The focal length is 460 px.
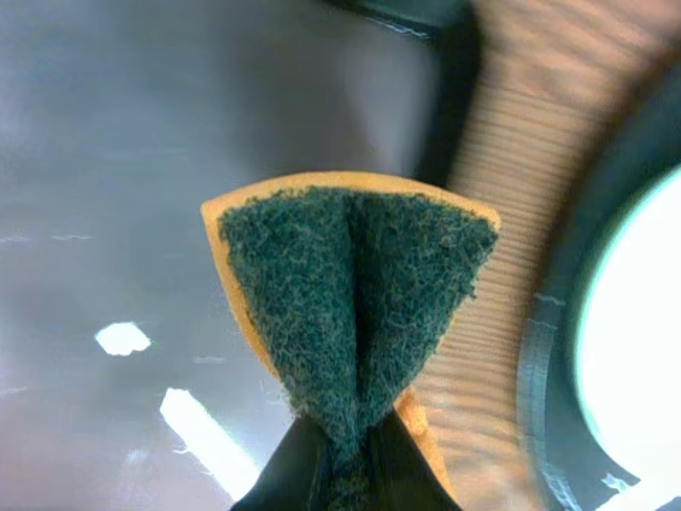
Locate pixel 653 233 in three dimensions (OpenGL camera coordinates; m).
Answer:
(0.156, 0.011, -0.225)

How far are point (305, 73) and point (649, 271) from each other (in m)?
0.194

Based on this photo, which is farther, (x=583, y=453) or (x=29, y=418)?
(x=583, y=453)

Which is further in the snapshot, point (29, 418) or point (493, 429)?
point (493, 429)

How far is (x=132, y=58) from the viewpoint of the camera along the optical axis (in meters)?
0.166

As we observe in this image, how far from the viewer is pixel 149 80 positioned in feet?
0.555

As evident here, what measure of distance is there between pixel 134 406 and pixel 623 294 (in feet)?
0.778

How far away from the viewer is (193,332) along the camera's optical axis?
192 mm

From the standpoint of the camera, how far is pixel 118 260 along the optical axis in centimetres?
18.0

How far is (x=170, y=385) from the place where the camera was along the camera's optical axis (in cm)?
19.5

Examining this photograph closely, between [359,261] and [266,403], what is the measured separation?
14.5 cm

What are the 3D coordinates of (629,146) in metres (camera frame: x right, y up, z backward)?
(0.137, 0.051, -0.214)

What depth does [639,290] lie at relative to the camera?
0.231 m

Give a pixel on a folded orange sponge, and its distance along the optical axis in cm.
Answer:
(352,307), 7.9 cm

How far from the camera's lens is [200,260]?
0.187 m

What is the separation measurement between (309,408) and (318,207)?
0.034 metres

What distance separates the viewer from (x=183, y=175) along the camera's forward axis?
179mm

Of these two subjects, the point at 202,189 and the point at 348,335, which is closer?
the point at 348,335
